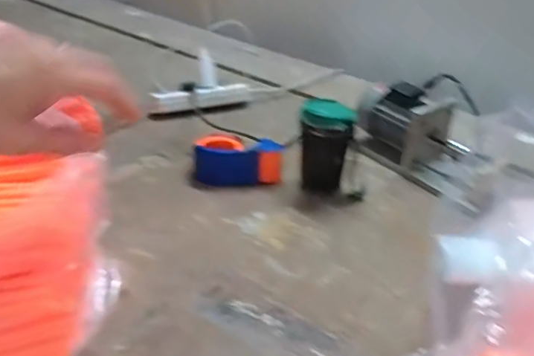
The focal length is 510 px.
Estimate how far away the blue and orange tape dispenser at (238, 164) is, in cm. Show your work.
Edges: (193, 160), (282, 160)
True size ≈ 14.2 cm
Size in the image = 282 − 193 = 89 px
Distance = focal length × true size ÷ size in the image = 510 × 14.2 ÷ 89 = 81.4 cm
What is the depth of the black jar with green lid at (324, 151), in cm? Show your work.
Edges: (331, 100), (319, 193)
True size ≈ 14.6 cm
Size in the image = √((331 − 319)² + (193 − 100)²) = 94 px
Distance = focal length × true size ÷ size in the image = 510 × 14.6 ÷ 94 = 79.2 cm
